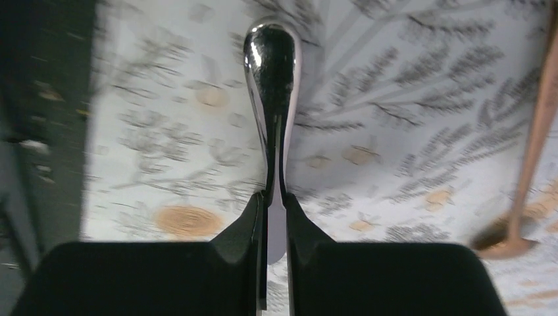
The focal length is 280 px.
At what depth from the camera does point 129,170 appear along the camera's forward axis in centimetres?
13.0

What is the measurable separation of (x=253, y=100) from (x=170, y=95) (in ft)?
0.10

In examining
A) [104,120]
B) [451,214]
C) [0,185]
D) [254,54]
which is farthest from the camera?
[451,214]

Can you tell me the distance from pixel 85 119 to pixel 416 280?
0.399ft

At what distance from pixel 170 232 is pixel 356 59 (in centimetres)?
15.1

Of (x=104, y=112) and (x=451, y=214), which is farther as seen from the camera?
(x=451, y=214)

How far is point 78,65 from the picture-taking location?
0.297 ft

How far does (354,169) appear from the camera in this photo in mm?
133

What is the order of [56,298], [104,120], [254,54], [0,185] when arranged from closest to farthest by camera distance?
[56,298], [254,54], [104,120], [0,185]

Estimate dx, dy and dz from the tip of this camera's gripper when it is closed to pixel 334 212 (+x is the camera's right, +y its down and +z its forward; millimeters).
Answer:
(33, 11, 14)

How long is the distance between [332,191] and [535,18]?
0.10 m

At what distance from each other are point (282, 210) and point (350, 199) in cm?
4.1

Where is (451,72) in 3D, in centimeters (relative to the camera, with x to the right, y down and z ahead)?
(5.7, -3.0, 9.4)

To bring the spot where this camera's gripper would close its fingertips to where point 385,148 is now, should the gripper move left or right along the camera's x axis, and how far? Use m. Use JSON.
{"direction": "right", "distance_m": 0.048}

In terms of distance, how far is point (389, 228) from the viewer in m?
0.18

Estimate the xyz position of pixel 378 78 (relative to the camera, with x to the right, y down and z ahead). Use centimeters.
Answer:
(3.3, -2.8, 9.6)

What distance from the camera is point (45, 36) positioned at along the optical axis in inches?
3.29

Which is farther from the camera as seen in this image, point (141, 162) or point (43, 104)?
point (141, 162)

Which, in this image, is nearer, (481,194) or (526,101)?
(526,101)

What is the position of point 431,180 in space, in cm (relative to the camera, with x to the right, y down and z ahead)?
(7.6, 1.0, 14.1)

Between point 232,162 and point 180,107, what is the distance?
35 mm

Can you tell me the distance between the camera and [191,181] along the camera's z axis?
138 millimetres

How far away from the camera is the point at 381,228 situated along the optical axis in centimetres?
18.0

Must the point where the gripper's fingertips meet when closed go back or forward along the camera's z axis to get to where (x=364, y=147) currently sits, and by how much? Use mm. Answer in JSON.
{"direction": "back", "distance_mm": 28}

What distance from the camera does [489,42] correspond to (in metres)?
0.09

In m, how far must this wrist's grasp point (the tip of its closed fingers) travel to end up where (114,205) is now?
0.09

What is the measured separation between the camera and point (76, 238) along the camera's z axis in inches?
7.25
